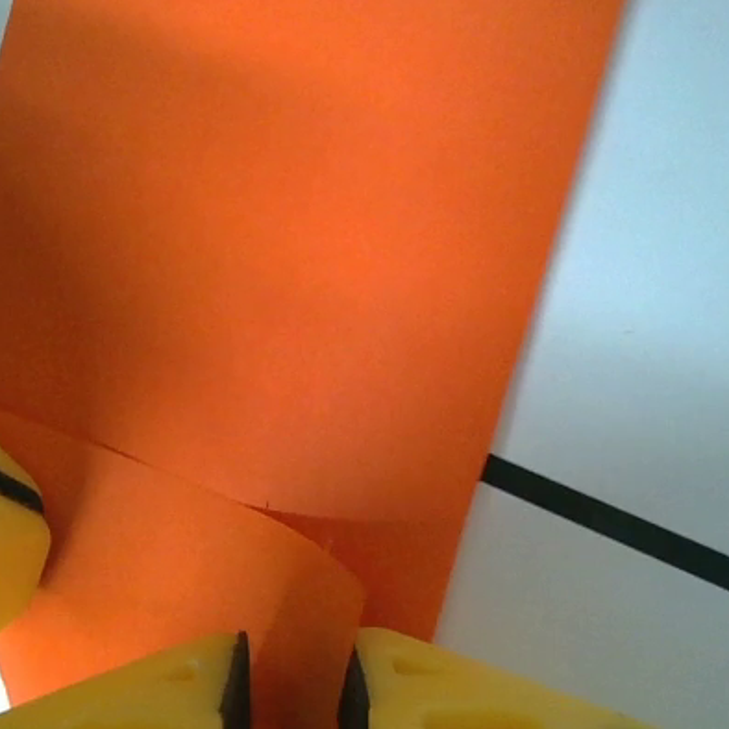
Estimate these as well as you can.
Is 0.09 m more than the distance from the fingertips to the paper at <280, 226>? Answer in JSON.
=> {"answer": true}
